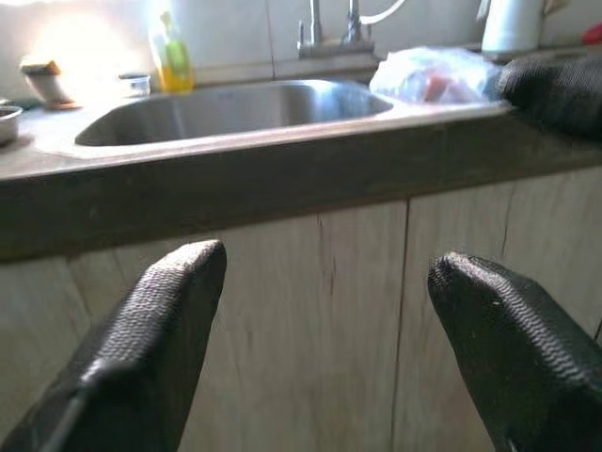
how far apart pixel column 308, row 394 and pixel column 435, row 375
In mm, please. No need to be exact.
221 mm
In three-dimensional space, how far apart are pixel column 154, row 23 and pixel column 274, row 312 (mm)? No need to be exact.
674 mm
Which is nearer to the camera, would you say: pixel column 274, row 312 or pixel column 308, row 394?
Pixel column 274, row 312
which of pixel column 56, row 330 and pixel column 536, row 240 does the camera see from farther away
Pixel column 536, row 240
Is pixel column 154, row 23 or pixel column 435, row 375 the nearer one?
Pixel column 435, row 375
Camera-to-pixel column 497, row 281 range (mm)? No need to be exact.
78 mm
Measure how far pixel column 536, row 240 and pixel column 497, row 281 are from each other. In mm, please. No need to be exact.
544 mm
